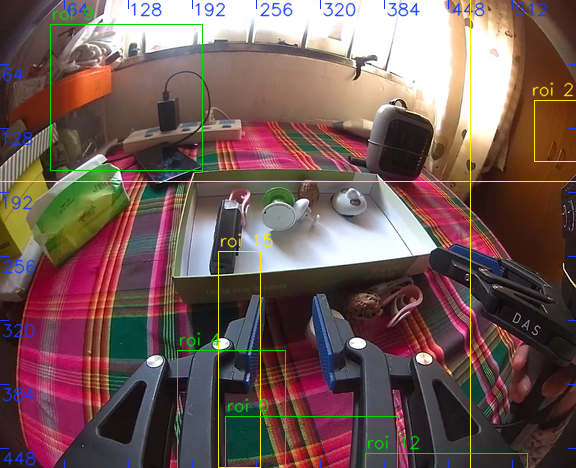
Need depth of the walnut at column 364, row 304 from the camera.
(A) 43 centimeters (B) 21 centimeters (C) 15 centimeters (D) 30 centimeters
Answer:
(C)
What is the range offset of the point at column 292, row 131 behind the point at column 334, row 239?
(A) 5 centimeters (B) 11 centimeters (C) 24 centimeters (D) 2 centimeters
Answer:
(C)
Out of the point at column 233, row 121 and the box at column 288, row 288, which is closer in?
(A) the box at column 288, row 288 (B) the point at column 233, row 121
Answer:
(A)
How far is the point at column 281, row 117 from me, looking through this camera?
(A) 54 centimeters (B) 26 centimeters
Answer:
(A)
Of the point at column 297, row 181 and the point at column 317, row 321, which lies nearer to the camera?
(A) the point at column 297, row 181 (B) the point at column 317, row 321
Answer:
(B)
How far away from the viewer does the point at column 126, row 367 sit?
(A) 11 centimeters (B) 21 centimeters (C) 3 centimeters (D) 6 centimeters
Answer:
(A)
